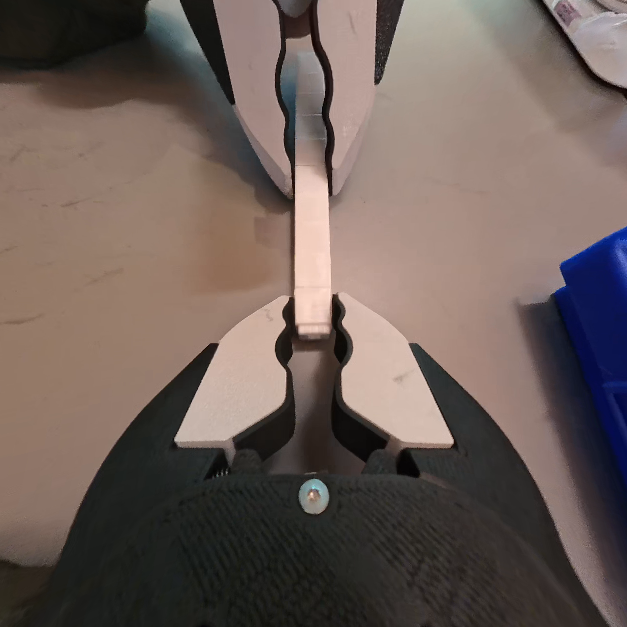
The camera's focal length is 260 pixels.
Note to self: check how much farther the spot at (203,208) is from the camera than the spot at (313,303). Use a full sentence.
Answer: The additional distance from the camera to the spot at (203,208), beyond the spot at (313,303), is 3.4 cm.
Note to self: check how much farther the spot at (312,191) is from the camera than the spot at (419,359). Use a full sentence.
Answer: The additional distance from the camera to the spot at (312,191), beyond the spot at (419,359), is 7.2 cm.
Note to self: check how much farther the spot at (415,47) is from the camera than the spot at (162,277). Use a full sentence.
Answer: The additional distance from the camera to the spot at (415,47), beyond the spot at (162,277), is 6.4 cm.
From where this photo was taken, how far away is the spot at (451,250)? Use a full sentence.
Answer: The estimated depth of the spot at (451,250) from the camera is 16.9 cm.
I'd like to know the distance between the spot at (415,47) and the spot at (162,277). Use a full sentence.
Answer: The direct distance between the spot at (415,47) and the spot at (162,277) works out to 27.6 cm.
